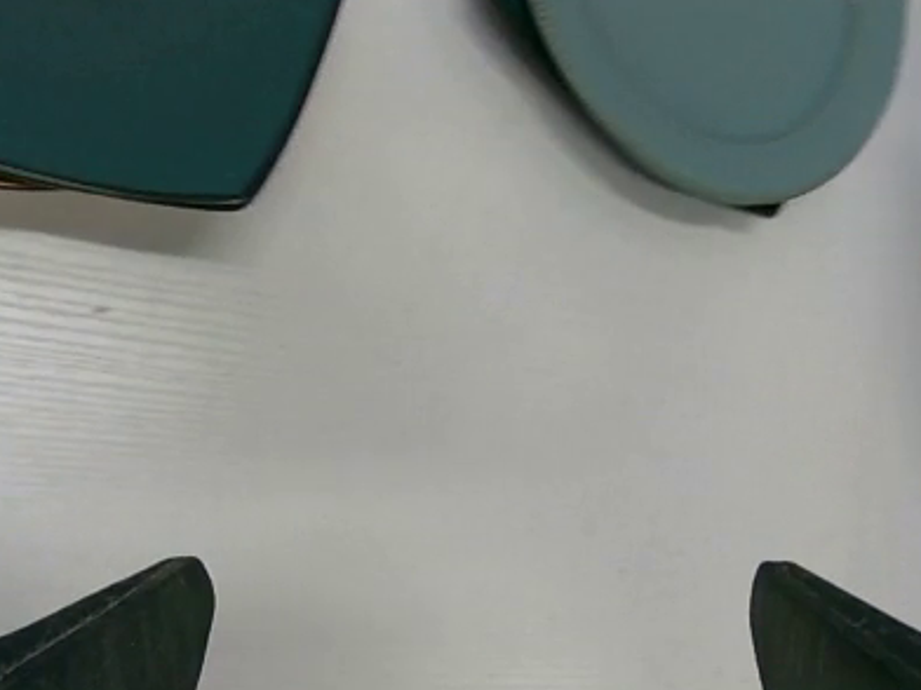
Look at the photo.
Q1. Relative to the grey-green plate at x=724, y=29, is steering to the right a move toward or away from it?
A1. toward

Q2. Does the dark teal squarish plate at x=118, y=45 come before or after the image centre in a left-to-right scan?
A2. before

